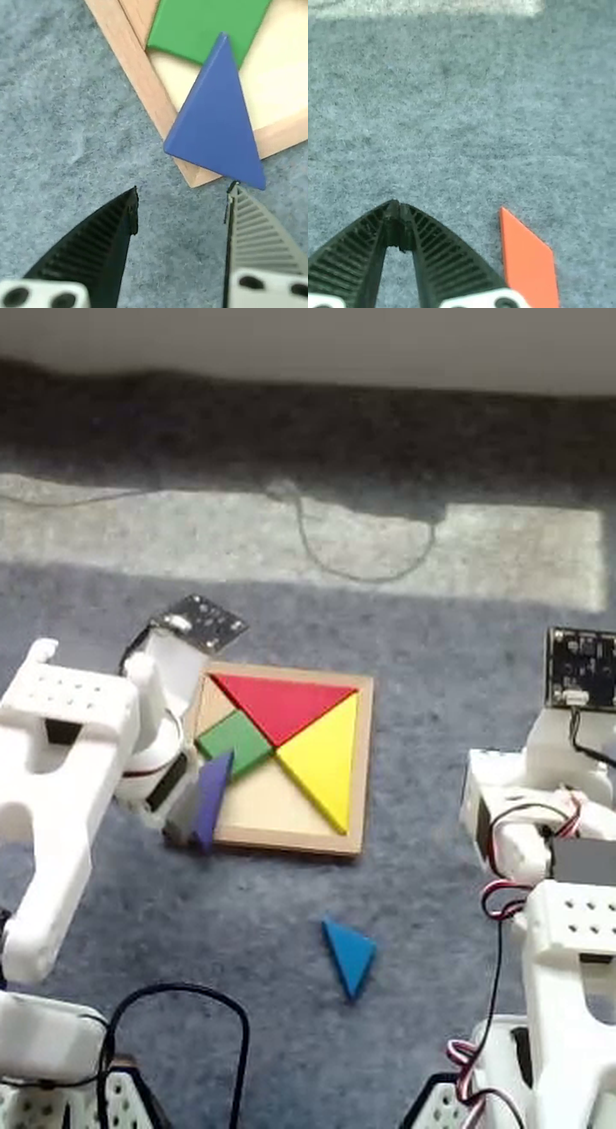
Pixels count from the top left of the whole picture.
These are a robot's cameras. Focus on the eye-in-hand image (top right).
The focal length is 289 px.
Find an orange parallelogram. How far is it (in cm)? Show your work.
Location: (526, 263)
Edges: (502, 260), (553, 255)
Size in the image = sqrt((553 - 502)^2 + (260 - 255)^2) = 51 px
Physical size ≈ 2.7 cm
Depth = focal length * physical size / size in the image = 289 * 2.7 / 51 = 15.3 cm
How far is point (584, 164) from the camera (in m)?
0.18
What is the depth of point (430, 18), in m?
0.21
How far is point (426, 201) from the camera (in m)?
0.17
